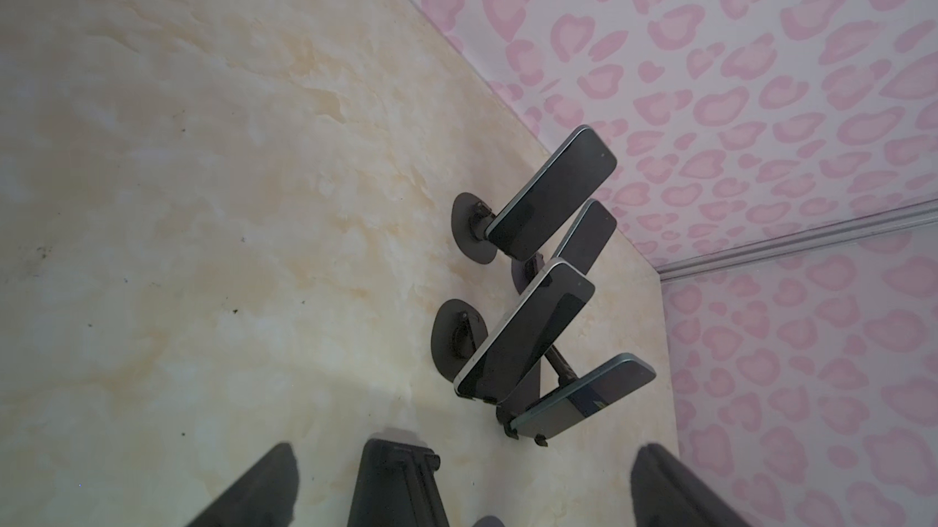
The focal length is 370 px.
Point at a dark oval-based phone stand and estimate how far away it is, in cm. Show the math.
Pixel: (458, 334)
Edges: (433, 361), (474, 308)
Apparent size = sqrt((474 - 433)^2 + (361 - 308)^2) = 67 px
True size: about 7.0 cm
Depth = focal length * true size / apparent size = 370 * 7.0 / 67 = 38.7 cm
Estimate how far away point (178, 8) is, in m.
0.279
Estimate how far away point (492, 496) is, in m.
0.379
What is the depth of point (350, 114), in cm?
36.9
